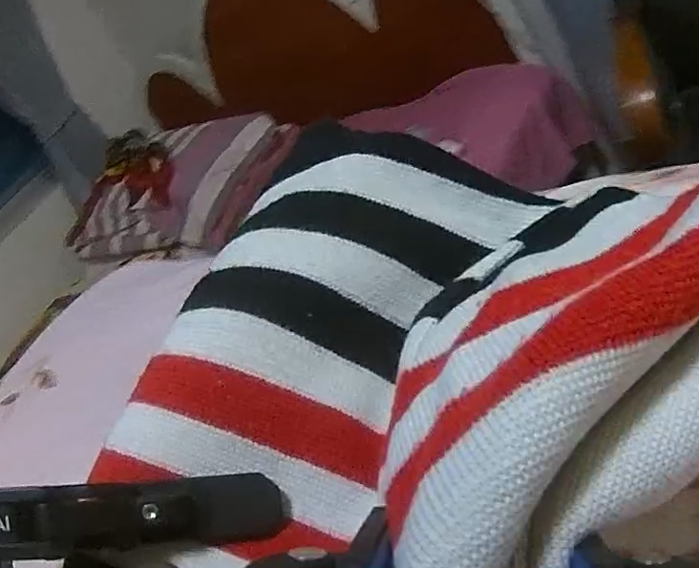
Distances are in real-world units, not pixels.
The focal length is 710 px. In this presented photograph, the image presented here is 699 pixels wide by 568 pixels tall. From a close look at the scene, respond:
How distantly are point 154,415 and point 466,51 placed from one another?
1659mm

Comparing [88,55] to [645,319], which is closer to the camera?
[645,319]

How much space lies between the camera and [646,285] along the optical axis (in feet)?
0.369

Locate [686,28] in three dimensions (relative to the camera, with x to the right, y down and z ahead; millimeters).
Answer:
(591, -487, 1145)

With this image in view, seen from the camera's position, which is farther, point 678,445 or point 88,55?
point 88,55

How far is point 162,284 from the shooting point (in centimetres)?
85.4

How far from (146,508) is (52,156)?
2.309 meters

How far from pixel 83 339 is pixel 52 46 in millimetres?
1809

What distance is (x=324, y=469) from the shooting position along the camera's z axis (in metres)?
0.217

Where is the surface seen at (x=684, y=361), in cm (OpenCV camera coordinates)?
(5.9, 1.3, 11.6)

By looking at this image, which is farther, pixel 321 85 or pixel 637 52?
pixel 321 85

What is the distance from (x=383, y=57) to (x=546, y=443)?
72.79 inches

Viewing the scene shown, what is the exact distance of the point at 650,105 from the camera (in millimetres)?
978

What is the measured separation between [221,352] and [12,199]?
2280 millimetres

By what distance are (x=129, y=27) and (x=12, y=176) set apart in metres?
0.634

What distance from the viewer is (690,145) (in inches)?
42.05

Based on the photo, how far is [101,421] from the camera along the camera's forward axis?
0.673m

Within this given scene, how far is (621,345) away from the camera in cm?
11.1

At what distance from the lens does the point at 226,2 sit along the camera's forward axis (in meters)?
2.006

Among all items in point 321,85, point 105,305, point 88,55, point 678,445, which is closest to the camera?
point 678,445

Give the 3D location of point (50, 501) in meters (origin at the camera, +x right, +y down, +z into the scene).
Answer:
(-0.086, 0.057, 0.181)

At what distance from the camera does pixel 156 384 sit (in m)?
0.238

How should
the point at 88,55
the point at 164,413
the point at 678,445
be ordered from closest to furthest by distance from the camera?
1. the point at 678,445
2. the point at 164,413
3. the point at 88,55
